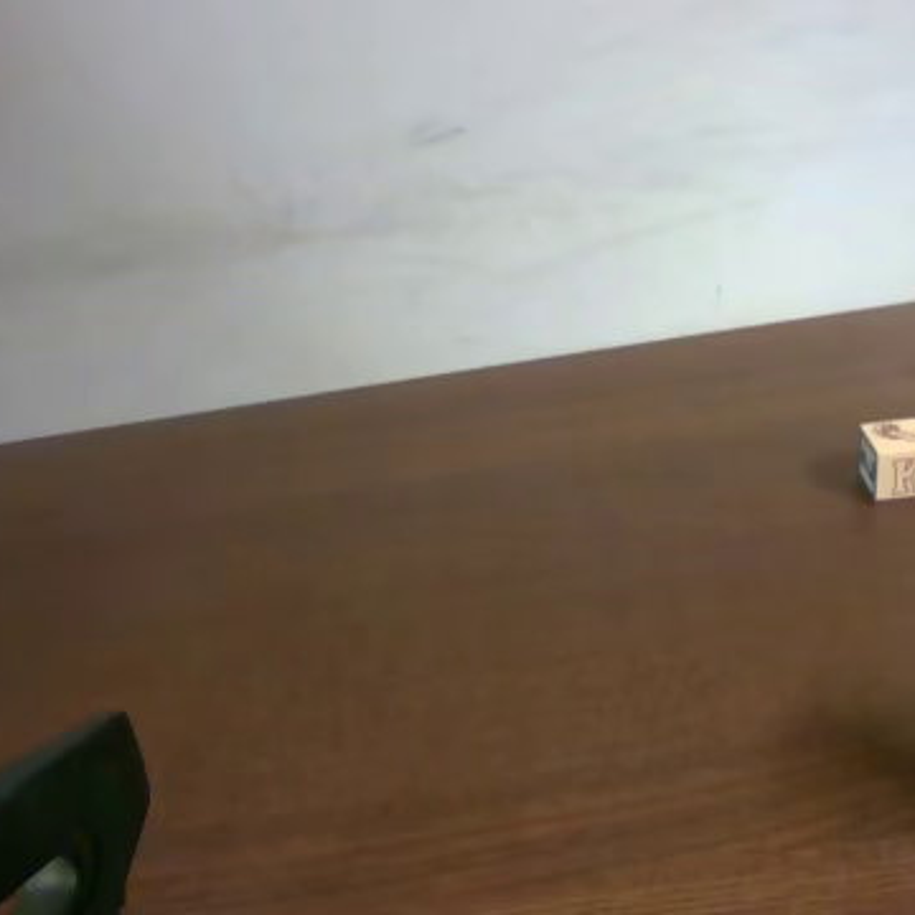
Relative to my fingertips, how far to the side is the pale block at (898,453)?
16.7 cm right
How far is the pale block at (898,453) in front of your fingers, counting only the direction they point?
28.9 cm
